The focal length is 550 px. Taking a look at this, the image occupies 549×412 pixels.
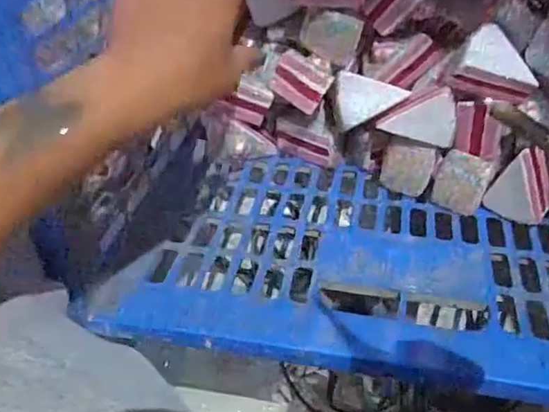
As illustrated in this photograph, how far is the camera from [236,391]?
78.3 cm

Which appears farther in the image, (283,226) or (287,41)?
(287,41)

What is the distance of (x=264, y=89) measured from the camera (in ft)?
2.209

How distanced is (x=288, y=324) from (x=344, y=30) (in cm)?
32.9

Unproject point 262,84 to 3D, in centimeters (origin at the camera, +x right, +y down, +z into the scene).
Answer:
(-1.3, -14.7, 67.5)

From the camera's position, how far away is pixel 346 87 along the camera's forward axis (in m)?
0.628

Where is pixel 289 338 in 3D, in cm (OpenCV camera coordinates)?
(1.5, 12.2, 50.2)

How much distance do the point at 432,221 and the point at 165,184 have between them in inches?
12.38

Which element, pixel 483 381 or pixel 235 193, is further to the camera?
pixel 235 193

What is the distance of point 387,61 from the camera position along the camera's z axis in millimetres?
650

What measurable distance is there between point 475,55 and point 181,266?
1.235 ft

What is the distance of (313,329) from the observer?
0.504 meters

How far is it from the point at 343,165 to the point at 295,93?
11.2 centimetres

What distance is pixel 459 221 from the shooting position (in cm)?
61.7

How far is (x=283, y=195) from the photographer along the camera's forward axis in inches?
25.81

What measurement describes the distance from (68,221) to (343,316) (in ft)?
0.838

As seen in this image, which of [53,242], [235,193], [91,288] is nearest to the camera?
[53,242]

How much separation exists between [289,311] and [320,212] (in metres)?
0.146

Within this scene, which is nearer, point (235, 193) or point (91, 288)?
point (91, 288)

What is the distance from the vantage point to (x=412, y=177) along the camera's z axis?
2.102 feet

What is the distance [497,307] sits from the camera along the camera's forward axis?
0.524 m

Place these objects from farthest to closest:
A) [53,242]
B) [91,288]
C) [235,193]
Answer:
[235,193], [91,288], [53,242]

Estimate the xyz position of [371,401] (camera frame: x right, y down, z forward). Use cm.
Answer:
(13.8, 27.5, 76.0)
